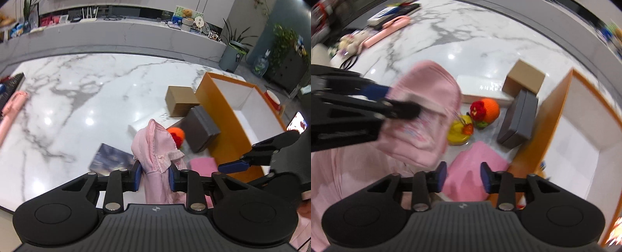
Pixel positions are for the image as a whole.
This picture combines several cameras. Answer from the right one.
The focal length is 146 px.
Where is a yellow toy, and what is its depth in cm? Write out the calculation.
Location: (459, 130)
Endpoints: (452, 145), (469, 116)
Size in the image = sqrt((469 - 452)^2 + (145 - 116)^2) = 34 px
Actual size: about 5.7 cm
Distance = focal length * actual size / size in the image = 146 * 5.7 / 34 = 24.5 cm
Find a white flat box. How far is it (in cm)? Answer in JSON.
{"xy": [482, 87], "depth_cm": 25.4}
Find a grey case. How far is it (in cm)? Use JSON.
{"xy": [519, 118], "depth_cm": 18.8}
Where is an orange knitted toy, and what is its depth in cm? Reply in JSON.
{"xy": [485, 112], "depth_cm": 22.4}
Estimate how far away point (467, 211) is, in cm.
5.3
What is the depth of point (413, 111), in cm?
13.6
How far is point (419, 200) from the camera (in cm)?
6.0
